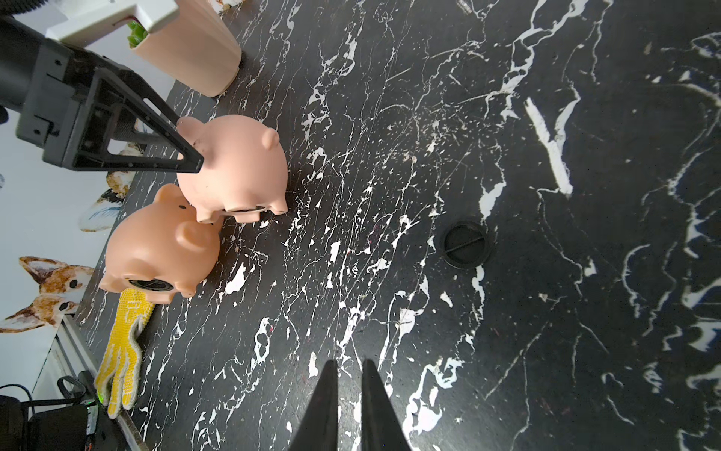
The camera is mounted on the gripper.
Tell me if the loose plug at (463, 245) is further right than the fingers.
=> yes
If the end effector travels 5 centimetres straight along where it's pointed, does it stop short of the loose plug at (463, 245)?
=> yes
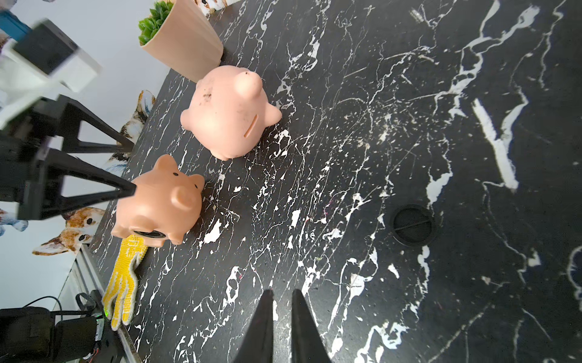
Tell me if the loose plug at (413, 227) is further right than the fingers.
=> yes
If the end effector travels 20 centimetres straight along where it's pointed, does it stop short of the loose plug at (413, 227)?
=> no
